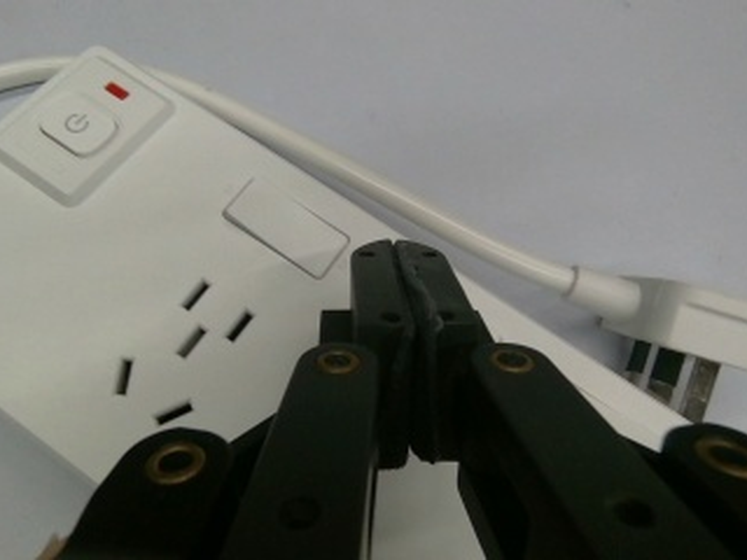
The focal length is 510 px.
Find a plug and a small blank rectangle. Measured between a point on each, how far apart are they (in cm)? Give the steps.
Plug: pixel (708, 332), depth ≈ 12.1 cm
Small blank rectangle: pixel (285, 227), depth ≈ 12.5 cm
Gap in the image plane ≈ 10.5 cm
Depth gap = 12.5 - 12.1 = 0.4 cm
Straight-line distance = √(gap in the image plane² + depth gap²) = √(10.5² + 0.4²) = 10.5 cm
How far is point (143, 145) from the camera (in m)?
0.129
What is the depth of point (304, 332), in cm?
11.7
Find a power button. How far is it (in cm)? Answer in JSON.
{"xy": [78, 127], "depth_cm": 12.5}
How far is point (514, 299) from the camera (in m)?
0.154
